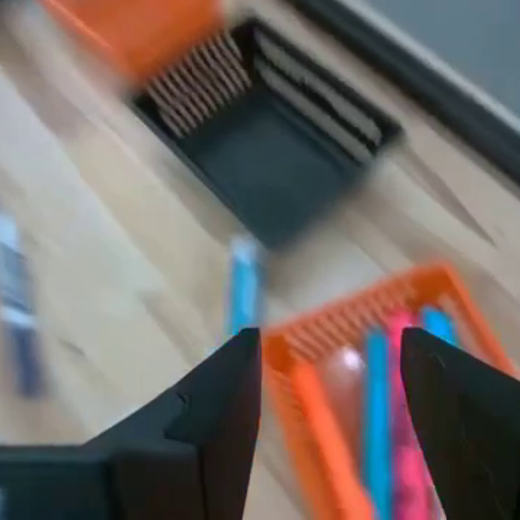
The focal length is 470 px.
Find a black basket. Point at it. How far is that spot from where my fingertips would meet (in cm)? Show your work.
Where the fingertips would meet: pixel (331, 342), depth ≈ 10.9 cm
Black basket: pixel (279, 136), depth ≈ 35.5 cm
Forward = object depth - fingertip depth = 35.5 - 10.9 = 24.6 cm
Right of the fingertips ≈ -1.5 cm
Down from the fingertips ≈ -11.3 cm
Straight-line distance = √(forward² + right² + down²) = √(24.6² + (-1.5)² + (-11.3)²) = 27.1 cm
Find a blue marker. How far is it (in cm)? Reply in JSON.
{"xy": [379, 468], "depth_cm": 24.1}
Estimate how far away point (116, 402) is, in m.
0.29
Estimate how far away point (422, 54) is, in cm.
36.5
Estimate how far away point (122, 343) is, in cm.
30.4
